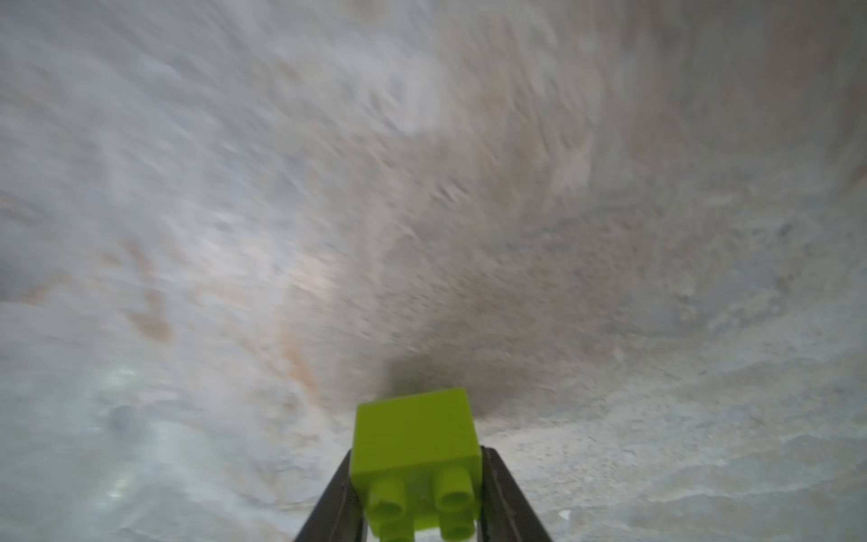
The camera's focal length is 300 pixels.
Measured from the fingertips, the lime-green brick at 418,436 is 23 mm away.
